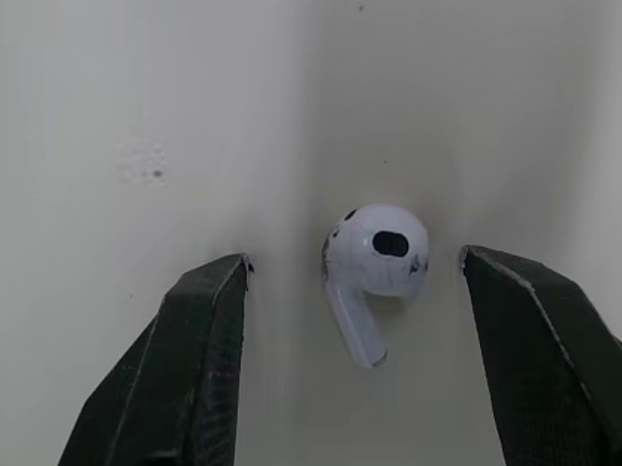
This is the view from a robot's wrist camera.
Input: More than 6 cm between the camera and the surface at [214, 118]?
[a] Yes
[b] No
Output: [a] Yes
